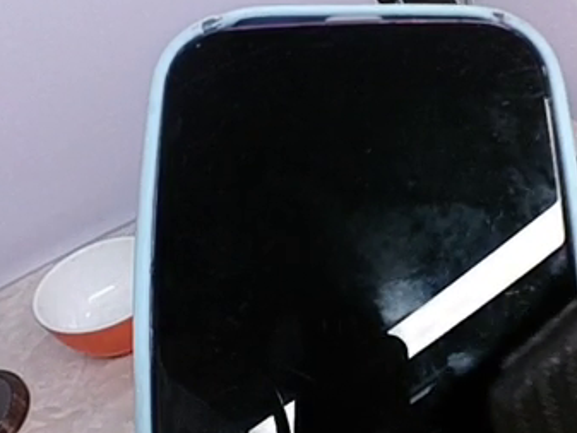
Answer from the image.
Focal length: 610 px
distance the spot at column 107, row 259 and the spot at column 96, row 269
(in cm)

1.2 centimetres.

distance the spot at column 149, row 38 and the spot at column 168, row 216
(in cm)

56.0 centimetres.

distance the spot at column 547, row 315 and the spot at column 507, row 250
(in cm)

1.2 centimetres.

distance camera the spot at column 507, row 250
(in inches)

3.6 inches.

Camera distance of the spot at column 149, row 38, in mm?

611 millimetres.

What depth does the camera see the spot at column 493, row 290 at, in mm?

90 millimetres.

